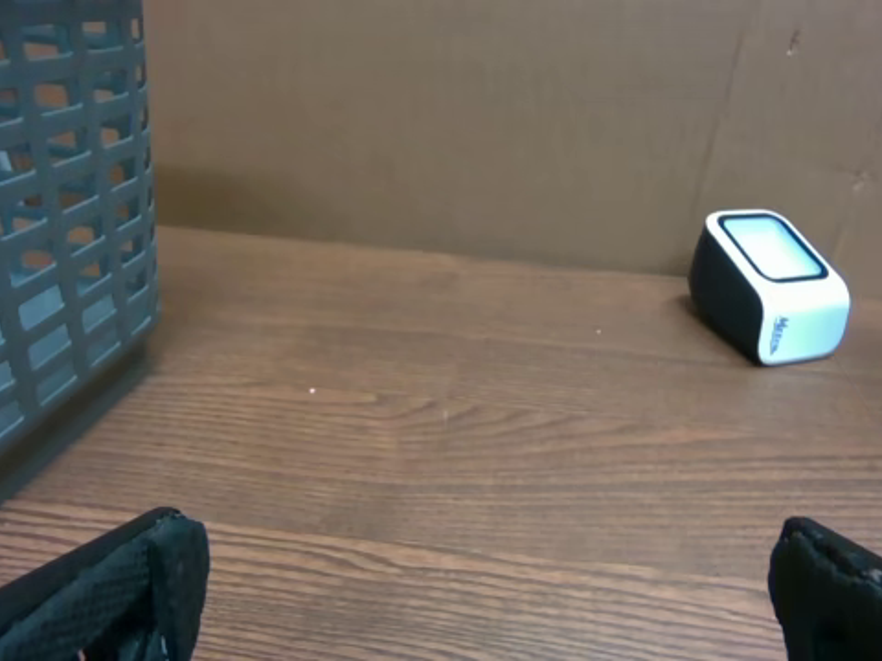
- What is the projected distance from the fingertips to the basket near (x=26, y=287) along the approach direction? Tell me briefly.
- 180 millimetres ahead.
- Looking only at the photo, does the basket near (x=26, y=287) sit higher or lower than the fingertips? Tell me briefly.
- In the photo, the basket near (x=26, y=287) appears higher than the fingertips.
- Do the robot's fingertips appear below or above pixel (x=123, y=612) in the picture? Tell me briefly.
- The robot's fingertips appear above pixel (x=123, y=612) in the picture.
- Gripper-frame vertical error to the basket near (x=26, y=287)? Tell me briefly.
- It's 28 millimetres down.
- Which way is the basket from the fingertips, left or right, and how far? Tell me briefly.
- Around 208 millimetres left.
